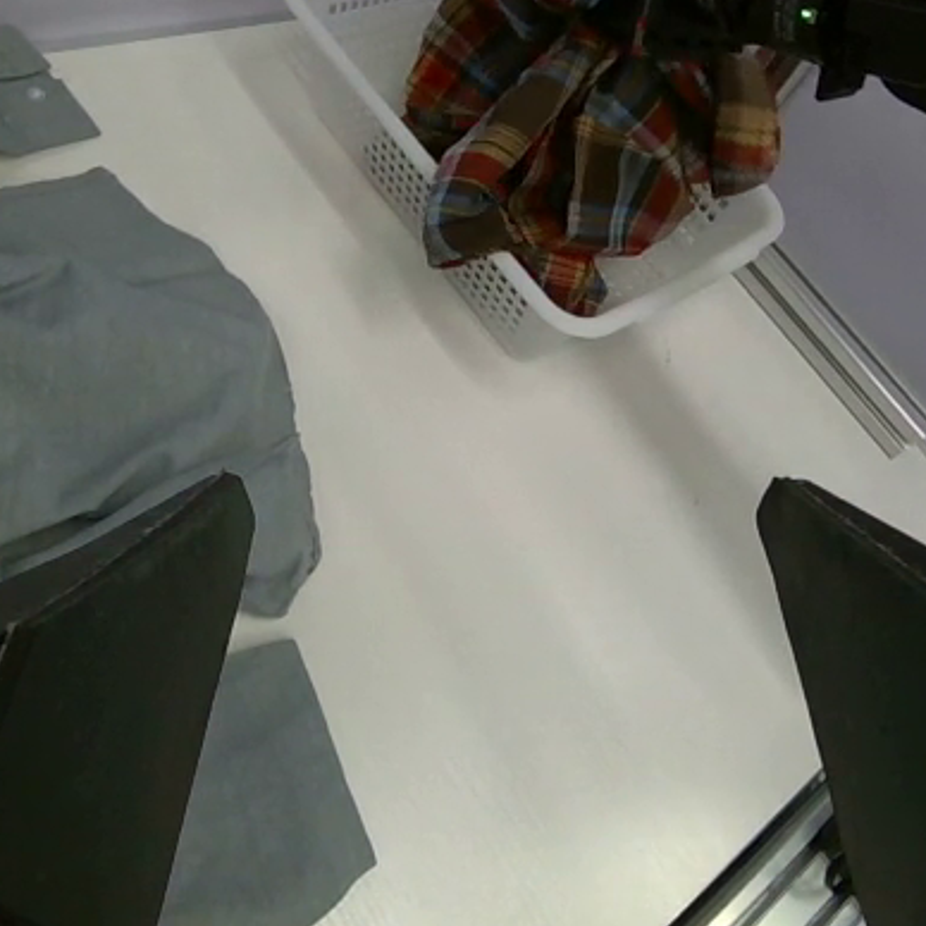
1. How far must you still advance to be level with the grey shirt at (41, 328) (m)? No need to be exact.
0.24
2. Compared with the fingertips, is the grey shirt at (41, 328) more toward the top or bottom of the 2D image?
top
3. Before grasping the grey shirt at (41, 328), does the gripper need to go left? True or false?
true
